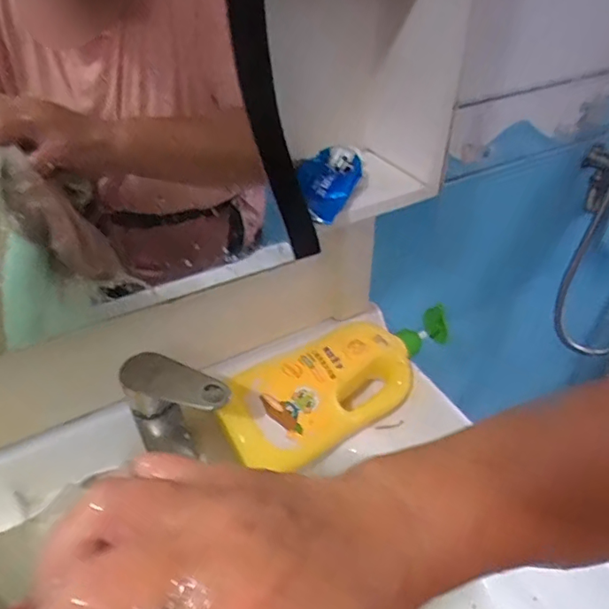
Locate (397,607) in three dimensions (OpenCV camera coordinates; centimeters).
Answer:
(3.0, 9.8, 17.1)

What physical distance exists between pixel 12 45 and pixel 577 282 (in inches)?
41.56

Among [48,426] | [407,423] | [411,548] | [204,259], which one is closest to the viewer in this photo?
[411,548]

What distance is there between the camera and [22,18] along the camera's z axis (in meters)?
0.642

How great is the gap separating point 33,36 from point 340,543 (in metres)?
0.719

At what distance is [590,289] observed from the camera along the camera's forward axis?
1103 mm

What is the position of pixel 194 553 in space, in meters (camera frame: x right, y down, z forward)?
(-0.033, 0.074, 0.158)

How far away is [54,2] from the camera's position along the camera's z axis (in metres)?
0.632

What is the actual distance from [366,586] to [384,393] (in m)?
0.408

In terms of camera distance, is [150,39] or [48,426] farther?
[150,39]

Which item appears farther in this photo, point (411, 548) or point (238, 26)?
point (238, 26)

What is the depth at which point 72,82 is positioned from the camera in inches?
26.88

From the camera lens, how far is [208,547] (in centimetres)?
15.9

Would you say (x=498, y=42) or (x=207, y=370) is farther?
(x=498, y=42)

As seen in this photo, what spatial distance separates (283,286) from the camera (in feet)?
2.107

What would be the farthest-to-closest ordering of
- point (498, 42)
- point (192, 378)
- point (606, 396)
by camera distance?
point (498, 42) → point (192, 378) → point (606, 396)

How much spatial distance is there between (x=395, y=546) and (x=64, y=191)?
42.2 cm

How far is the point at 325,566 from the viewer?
0.168m

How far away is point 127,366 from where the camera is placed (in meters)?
0.466

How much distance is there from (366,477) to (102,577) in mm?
104

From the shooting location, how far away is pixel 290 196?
373 mm

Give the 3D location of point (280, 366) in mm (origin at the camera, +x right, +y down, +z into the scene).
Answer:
(-27, 67, 578)

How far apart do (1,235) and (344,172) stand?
0.289 metres
